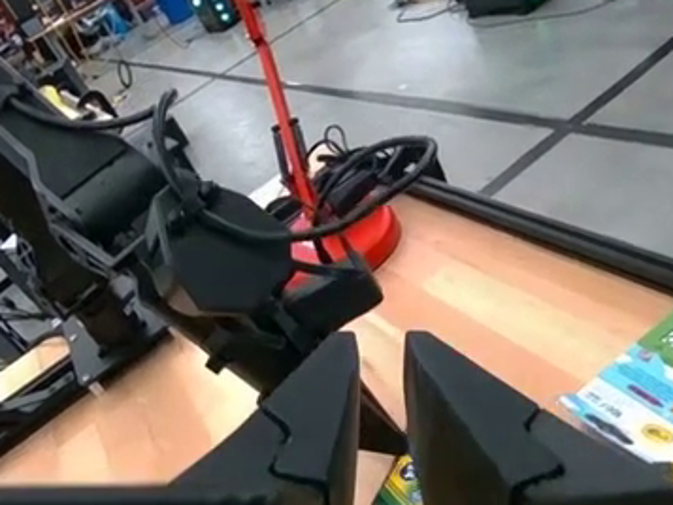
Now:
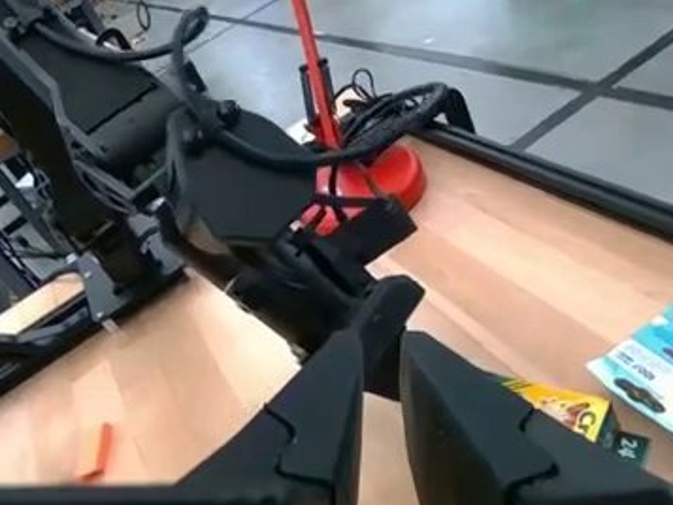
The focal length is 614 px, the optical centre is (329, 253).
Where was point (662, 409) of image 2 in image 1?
[631, 442]
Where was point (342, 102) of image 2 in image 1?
[315, 158]
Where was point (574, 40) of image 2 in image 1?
[543, 80]
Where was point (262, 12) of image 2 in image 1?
[241, 66]
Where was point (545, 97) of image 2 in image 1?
[518, 136]
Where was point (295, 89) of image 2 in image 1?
[270, 145]
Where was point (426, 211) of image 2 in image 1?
[401, 261]
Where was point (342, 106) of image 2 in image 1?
[315, 162]
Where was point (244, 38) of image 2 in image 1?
[224, 92]
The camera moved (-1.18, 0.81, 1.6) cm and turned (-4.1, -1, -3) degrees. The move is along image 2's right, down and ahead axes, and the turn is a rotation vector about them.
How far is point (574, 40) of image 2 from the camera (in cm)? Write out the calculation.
Same point in image 1: (543, 80)
Lens distortion: small
Corrected for the turn = (543, 80) rotated by (4.1, 1, 3) degrees = (570, 42)
Shift in x = 570 - 574 = -4 px, too small to triangulate
Depth by eye ≈ 261.9 cm
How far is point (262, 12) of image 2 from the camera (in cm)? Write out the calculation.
Same point in image 1: (241, 66)
Lens distortion: small
Corrected for the turn = (241, 66) rotated by (4.1, 1, 3) degrees = (261, 13)
Shift in x = 261 - 262 = -1 px, too small to triangulate
Depth by eye ≈ 501.0 cm
